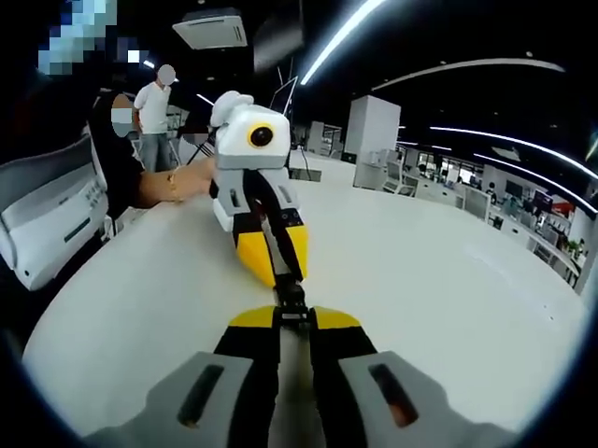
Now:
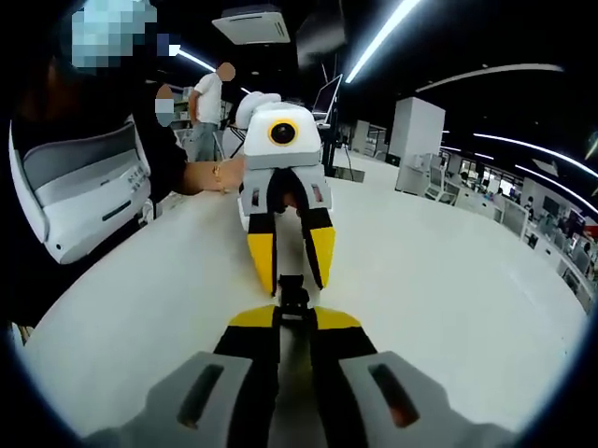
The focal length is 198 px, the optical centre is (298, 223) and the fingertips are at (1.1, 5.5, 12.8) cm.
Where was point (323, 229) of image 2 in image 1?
[296, 227]
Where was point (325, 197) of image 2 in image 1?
[293, 198]
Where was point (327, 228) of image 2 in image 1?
[299, 226]
